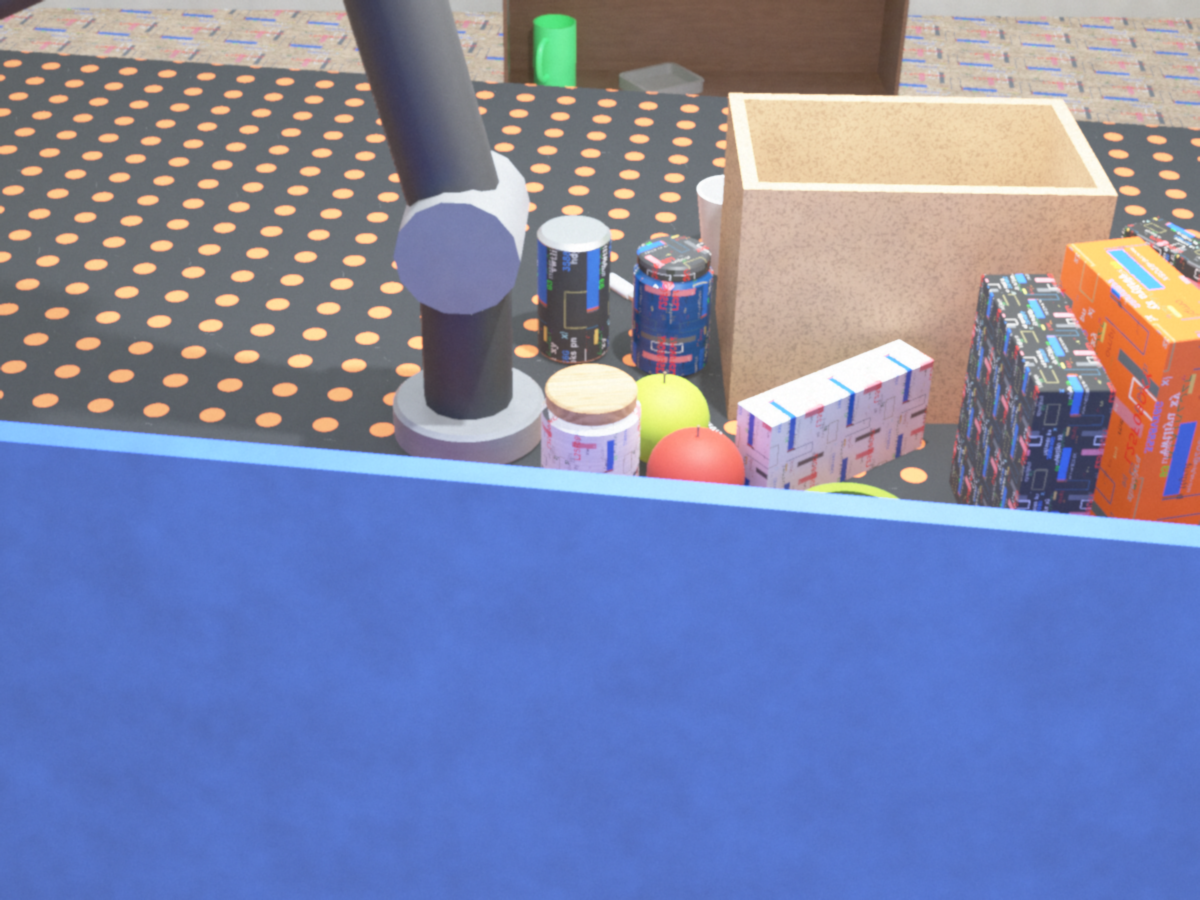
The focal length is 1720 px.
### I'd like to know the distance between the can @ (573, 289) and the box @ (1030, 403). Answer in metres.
0.48

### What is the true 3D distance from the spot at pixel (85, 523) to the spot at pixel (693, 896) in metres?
0.46

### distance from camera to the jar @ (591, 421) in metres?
1.32

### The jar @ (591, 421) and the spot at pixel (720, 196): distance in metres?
0.49

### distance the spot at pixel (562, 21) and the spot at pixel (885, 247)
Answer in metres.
1.64

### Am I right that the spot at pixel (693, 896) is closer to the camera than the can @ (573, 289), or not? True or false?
True.

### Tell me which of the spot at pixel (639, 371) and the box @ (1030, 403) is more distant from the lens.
spot at pixel (639, 371)

